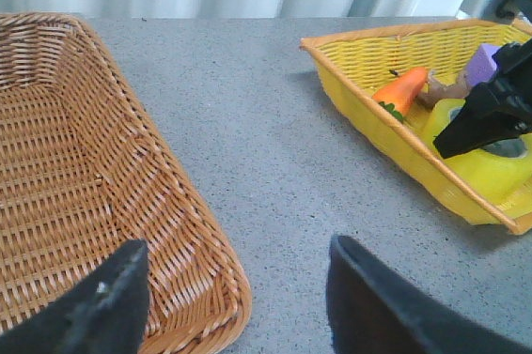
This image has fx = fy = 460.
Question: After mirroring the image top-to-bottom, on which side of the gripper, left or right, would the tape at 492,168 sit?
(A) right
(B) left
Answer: A

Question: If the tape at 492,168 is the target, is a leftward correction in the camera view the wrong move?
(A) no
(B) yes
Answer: B

